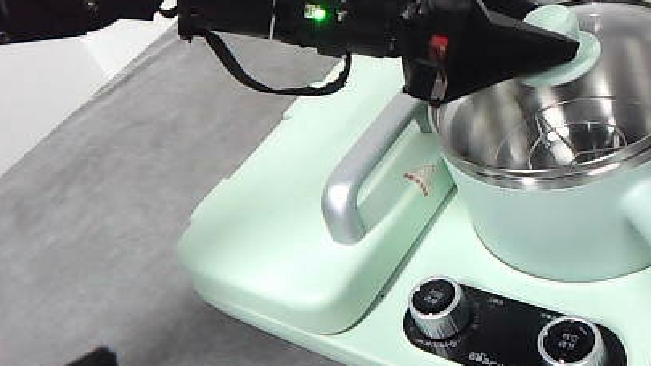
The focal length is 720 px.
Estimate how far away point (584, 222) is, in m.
0.385
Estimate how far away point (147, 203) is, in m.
0.741
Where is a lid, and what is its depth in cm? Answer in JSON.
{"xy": [593, 116], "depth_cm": 43.0}
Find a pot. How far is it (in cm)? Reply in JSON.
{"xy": [584, 169], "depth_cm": 36.4}
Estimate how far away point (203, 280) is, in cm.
51.1
